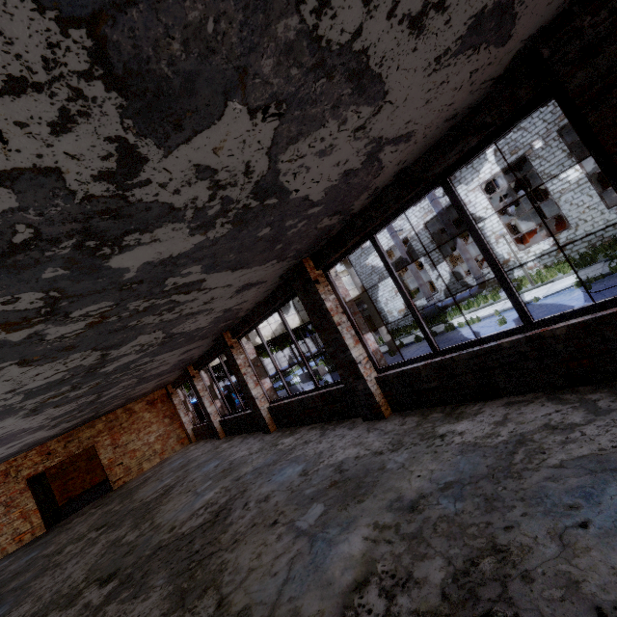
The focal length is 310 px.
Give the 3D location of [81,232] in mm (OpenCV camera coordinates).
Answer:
(-1567, -522, 2129)

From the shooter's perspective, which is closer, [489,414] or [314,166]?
[314,166]

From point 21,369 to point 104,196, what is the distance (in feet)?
11.5

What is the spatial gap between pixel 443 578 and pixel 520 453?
1394mm

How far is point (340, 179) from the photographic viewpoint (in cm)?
335

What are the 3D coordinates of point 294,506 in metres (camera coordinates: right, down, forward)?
(-0.18, 2.59, 4.03)

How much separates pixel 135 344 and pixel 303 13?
5.49 metres

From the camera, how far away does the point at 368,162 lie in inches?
130

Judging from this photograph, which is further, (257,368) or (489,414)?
(257,368)

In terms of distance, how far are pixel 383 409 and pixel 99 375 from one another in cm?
575

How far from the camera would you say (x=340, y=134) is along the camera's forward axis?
2555 mm

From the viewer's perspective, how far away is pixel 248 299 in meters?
6.57

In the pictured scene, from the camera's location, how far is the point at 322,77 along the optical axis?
1.89m

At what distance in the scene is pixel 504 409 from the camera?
3727 mm

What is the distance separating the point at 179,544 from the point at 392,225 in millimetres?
25173

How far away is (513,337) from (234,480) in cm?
573

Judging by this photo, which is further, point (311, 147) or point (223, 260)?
point (223, 260)

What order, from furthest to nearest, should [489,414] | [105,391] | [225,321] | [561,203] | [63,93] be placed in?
[561,203], [105,391], [225,321], [489,414], [63,93]

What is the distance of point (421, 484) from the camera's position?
3.14 m

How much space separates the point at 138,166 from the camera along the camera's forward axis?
1835mm

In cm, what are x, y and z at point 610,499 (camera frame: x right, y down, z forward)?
(197, 124, 201)

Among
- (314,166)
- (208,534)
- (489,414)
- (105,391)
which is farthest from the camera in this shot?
(105,391)

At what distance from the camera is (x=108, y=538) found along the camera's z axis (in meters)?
6.93
